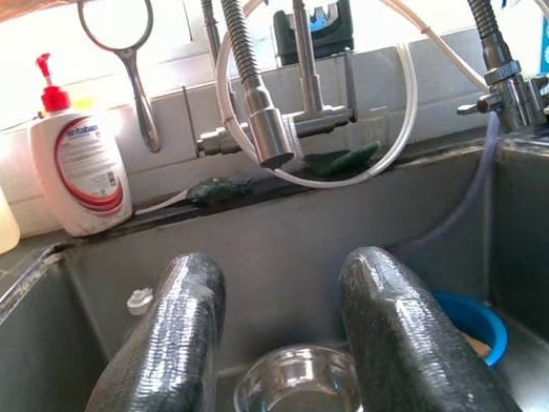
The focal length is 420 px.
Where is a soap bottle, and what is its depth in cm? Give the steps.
Location: (80, 158)
Edges: (32, 155), (113, 131)
Size in the image = √((113 − 32)² + (155 − 131)²) = 84 px
Real size ≈ 8.9 cm
Distance from the camera = focal length × real size ÷ size in the image = 420 × 8.9 ÷ 84 = 44.5 cm
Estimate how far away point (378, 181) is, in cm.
48.5
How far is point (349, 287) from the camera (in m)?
0.09
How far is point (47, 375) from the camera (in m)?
0.37
